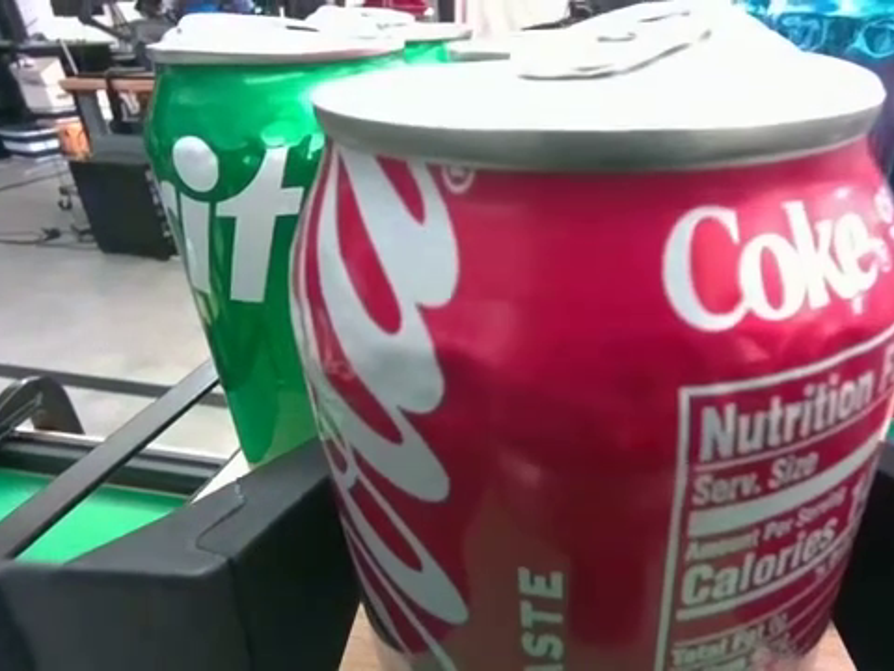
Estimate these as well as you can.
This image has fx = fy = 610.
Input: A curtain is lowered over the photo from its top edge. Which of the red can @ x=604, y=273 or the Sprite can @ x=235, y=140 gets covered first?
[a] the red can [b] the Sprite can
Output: [b] the Sprite can
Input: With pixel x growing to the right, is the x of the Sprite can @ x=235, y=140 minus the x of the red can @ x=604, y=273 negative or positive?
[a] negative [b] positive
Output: [a] negative
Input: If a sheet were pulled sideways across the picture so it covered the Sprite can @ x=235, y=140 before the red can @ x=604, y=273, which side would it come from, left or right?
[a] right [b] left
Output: [b] left
